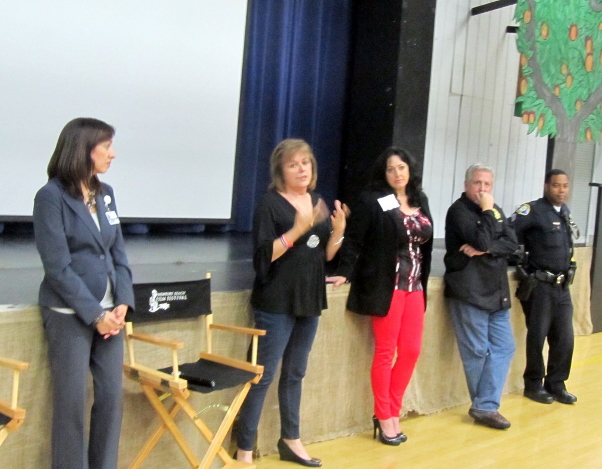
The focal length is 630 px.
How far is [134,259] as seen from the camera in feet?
10.5

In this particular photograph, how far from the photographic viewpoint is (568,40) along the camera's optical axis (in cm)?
487

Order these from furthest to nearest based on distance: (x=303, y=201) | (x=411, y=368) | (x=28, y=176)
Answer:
(x=28, y=176) → (x=411, y=368) → (x=303, y=201)

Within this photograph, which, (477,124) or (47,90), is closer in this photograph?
(47,90)

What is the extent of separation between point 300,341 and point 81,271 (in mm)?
1001

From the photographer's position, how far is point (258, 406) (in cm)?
254

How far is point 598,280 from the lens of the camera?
224 inches

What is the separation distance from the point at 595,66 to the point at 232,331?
4.03m

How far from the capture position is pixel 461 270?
3.33 m

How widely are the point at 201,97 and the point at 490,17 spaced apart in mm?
3301

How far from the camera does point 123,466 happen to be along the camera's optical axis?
2346 millimetres

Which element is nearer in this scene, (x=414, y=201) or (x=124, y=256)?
(x=124, y=256)

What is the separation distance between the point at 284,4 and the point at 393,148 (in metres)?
2.45

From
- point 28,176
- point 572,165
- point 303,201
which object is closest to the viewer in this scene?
point 303,201

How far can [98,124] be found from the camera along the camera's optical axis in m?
1.95

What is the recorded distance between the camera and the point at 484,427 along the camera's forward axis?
11.0 feet

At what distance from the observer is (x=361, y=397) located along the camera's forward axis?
10.4ft

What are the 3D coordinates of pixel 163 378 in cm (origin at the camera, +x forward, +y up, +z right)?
(214, -49, -47)

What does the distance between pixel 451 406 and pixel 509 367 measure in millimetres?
591

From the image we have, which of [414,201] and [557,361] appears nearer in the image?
[414,201]

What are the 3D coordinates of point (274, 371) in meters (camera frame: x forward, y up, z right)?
(2.54, -0.56, -0.11)

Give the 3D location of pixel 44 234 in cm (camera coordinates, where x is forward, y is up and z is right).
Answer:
(183, 0, -75)

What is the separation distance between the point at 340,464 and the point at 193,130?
2625mm
